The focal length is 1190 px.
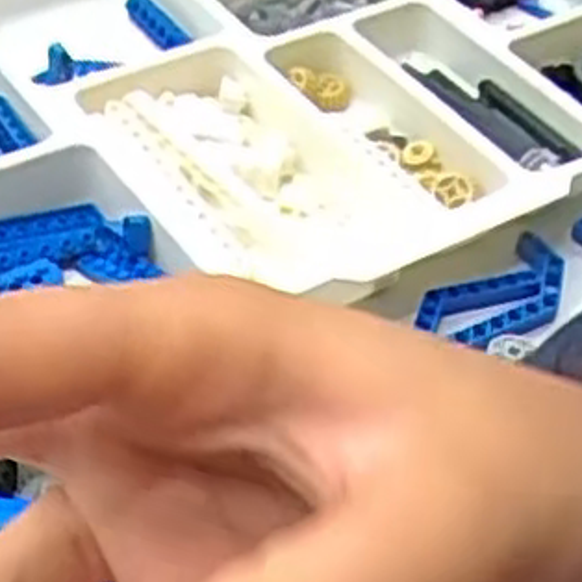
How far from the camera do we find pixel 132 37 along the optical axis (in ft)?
1.789

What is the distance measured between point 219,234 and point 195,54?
0.340ft

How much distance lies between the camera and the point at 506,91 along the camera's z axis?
1.694ft

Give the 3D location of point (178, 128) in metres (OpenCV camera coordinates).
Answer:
(-0.044, -0.063, 0.478)

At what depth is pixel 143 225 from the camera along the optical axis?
1.409 feet

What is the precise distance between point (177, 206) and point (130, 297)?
0.276 meters

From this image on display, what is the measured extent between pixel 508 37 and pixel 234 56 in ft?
0.413

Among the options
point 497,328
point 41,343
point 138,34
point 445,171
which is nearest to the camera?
point 41,343

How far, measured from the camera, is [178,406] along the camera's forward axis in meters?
0.176

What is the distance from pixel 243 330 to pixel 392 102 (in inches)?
13.39

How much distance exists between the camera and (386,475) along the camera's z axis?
0.165 meters

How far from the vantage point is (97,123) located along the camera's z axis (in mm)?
467

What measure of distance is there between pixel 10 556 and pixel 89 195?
0.282 m

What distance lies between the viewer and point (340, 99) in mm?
529

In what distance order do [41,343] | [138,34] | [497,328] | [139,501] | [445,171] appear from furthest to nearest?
[138,34] → [445,171] → [497,328] → [139,501] → [41,343]

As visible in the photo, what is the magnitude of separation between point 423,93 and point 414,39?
5.6cm

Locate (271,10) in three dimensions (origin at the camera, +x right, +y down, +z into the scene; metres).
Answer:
(-0.009, -0.126, 0.555)

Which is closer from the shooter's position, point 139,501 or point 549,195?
point 139,501

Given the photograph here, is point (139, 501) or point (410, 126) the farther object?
point (410, 126)

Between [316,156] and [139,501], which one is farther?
[316,156]

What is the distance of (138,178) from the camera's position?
0.448m

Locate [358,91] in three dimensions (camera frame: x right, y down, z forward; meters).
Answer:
(0.029, -0.085, 0.527)

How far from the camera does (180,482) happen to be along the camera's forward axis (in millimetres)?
190
